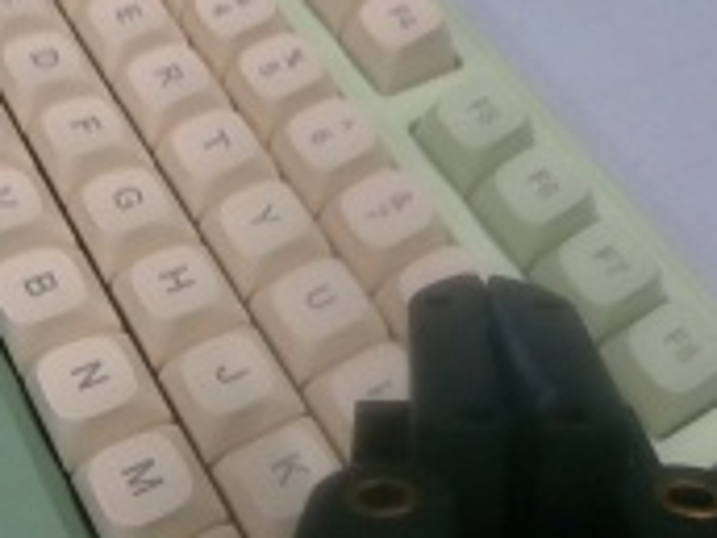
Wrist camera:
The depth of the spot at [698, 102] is 238 millimetres.
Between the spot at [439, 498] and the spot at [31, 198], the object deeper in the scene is the spot at [31, 198].
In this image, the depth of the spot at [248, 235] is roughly 157 millimetres.
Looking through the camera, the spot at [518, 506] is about 79 millimetres away.
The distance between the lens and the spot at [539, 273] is 157 millimetres.
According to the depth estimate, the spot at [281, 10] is 187 millimetres from the camera.
